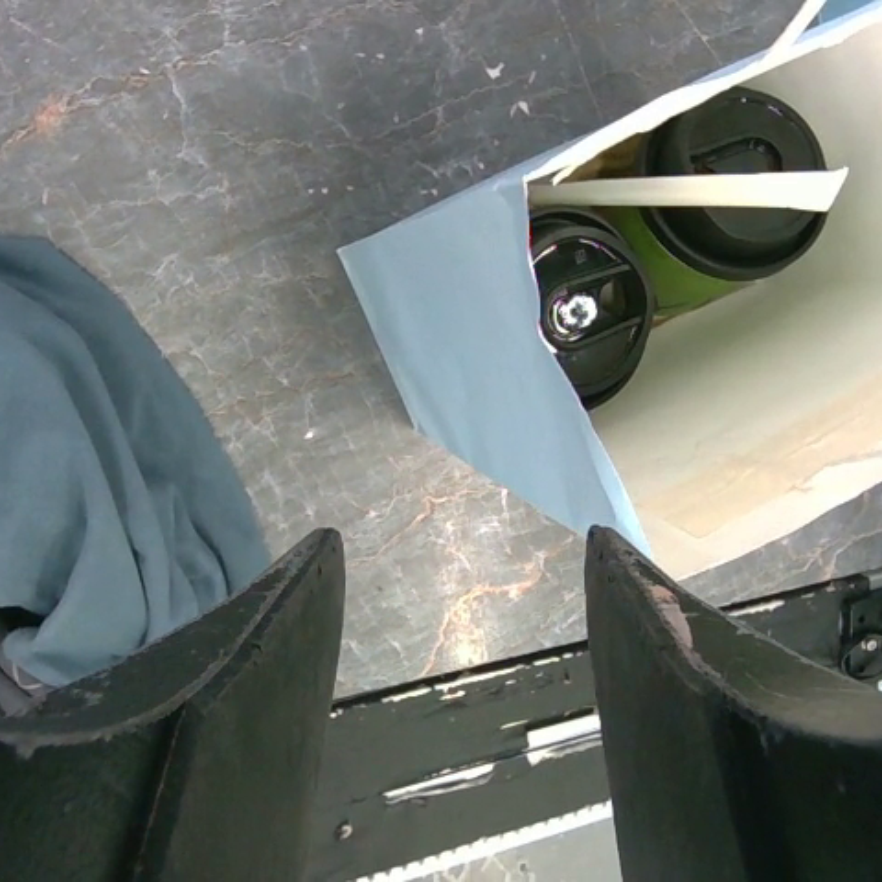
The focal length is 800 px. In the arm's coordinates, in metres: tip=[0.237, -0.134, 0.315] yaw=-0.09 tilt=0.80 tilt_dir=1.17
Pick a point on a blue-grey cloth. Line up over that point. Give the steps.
Blue-grey cloth: at (19, 430)
Where the gripper would land: (297, 409)
Error right in the image ≈ -0.117 m
Error up in the image ≈ 0.004 m
Image right, in the arm's axes = (cos(yaw), sin(yaw)) = (cos(-0.09), sin(-0.09)) = (0.996, -0.090)
Image up, in the arm's axes = (-sin(yaw), cos(yaw)) = (0.090, 0.996)
Move = error right × image right + error up × image up = -0.117 × (0.996, -0.090) + 0.004 × (0.090, 0.996) = (-0.116, 0.015) m
New position = tip + move = (0.237, -0.134) + (-0.116, 0.015) = (0.121, -0.119) m
Distance to move = √((-0.116)² + 0.015²) = 0.117 m
Lined up already (within 0.02 m)? 0.117 ≥ 0.02, so no
